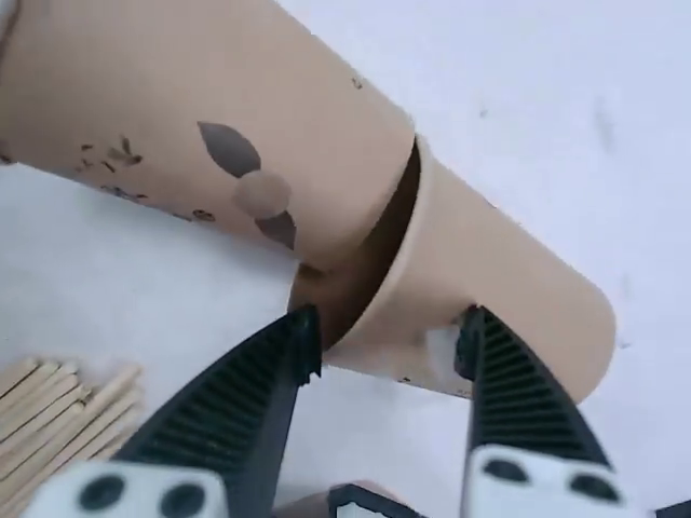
**Question:** How far is the surface at (268, 403) from me, looking through this camera?
A. 5.1cm B. 18.8cm C. 9.7cm D. 2.6cm
**Answer:** C.

**Question:** Let me know the depth of the surface at (505, 56).
A. 30.4cm B. 15.5cm
**Answer:** B.

**Question:** Checking: how far is the surface at (180, 445) from my camera right now?
A. 13.1cm B. 3.5cm C. 8.5cm D. 5.4cm
**Answer:** C.

**Question:** How far into the scene is the surface at (387, 493), counting from the camera?
A. 16.1cm B. 25.0cm
**Answer:** B.

**Question:** how far apart the surface at (387, 493) and the surface at (268, 403)
A. 18.3cm B. 35.6cm
**Answer:** A.

**Question:** Check whether the distance from the camera to the surface at (120, 228) is below 30cm.
A. Yes B. No
**Answer:** A.

**Question:** What depth would a depth sensor at the camera report for the surface at (457, 490)?
A. 5.6cm B. 24.5cm C. 51.3cm D. 11.7cm
**Answer:** B.

**Question:** Say the depth of the surface at (61, 445).
A. 11.5cm B. 24.4cm
**Answer:** B.

